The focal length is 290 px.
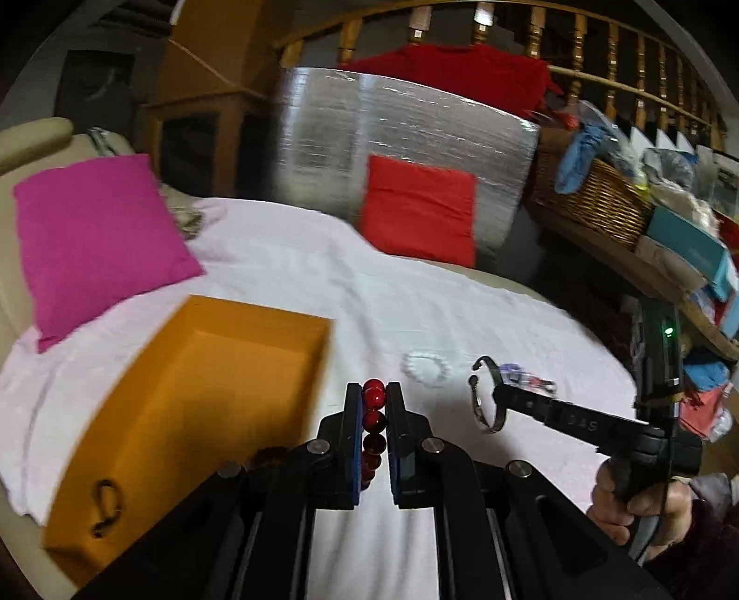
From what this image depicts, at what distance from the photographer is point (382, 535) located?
182 mm

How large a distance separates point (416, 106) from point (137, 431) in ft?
3.799

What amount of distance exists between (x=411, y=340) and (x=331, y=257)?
29.1 cm

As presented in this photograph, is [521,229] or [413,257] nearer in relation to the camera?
[413,257]

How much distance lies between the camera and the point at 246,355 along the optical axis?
332mm

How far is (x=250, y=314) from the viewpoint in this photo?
32.8 cm

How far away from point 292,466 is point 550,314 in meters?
0.744

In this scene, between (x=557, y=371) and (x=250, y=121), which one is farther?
(x=250, y=121)

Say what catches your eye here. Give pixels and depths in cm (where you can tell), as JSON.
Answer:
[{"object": "red cushion", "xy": [418, 214], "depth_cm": 90.6}, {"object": "magenta cushion", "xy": [94, 240]}, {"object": "wicker basket", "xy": [598, 203], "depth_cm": 60.4}, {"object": "red bead bracelet", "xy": [373, 401]}, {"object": "open orange box", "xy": [192, 394], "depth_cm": 26.4}]

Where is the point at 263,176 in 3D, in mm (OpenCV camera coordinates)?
(-423, -502, 1019)

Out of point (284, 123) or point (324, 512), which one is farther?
point (284, 123)

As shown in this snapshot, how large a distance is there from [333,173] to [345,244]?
50.6 cm

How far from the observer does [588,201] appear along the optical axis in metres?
0.625

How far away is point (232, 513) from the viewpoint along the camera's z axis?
4.8 centimetres

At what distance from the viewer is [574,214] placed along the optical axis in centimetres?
67.4

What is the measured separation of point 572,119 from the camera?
0.598 metres

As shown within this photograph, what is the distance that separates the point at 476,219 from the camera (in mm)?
1072

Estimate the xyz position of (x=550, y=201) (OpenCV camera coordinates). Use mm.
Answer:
(582, -328, 753)
